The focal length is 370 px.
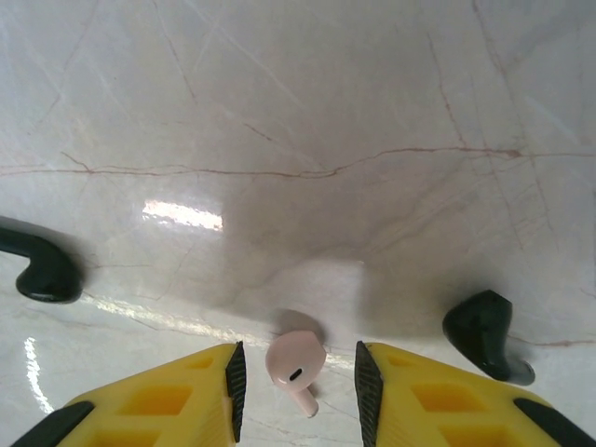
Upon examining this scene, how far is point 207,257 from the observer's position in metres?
0.096

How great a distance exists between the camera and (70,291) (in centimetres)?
10.0

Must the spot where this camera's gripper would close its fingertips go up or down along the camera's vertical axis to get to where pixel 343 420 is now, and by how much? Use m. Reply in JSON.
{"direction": "down", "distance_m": 0.028}

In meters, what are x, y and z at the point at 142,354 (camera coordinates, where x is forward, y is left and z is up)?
(0.118, 0.049, -0.042)

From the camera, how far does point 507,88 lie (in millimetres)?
68

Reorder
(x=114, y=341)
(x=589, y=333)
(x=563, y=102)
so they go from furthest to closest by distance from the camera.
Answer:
(x=114, y=341) → (x=589, y=333) → (x=563, y=102)

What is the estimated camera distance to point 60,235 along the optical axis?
0.100m

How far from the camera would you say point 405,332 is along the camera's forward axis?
0.321 feet

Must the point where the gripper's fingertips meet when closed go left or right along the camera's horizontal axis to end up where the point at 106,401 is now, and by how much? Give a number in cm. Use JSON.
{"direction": "left", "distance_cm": 3.4}

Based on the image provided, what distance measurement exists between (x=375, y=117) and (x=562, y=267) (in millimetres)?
55

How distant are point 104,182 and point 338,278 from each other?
0.063 meters

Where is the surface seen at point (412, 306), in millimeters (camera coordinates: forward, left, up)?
(94, -30, -21)

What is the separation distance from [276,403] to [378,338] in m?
0.044

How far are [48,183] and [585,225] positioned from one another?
4.98 inches

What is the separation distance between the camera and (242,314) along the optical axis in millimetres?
103

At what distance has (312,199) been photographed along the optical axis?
0.084 m

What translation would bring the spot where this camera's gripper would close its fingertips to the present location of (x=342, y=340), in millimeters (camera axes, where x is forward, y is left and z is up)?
(10, -12, 3)

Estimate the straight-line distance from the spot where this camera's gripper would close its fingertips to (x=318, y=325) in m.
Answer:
0.012

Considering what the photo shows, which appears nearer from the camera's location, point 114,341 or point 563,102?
point 563,102

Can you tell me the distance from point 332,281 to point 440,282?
2.6 centimetres

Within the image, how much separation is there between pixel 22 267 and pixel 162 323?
0.044 metres

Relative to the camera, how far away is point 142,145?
84mm

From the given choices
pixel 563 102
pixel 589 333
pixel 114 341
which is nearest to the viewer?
pixel 563 102

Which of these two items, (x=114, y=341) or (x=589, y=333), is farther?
(x=114, y=341)

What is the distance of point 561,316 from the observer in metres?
0.088

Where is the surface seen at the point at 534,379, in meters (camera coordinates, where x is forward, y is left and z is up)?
(0.095, -0.063, -0.040)
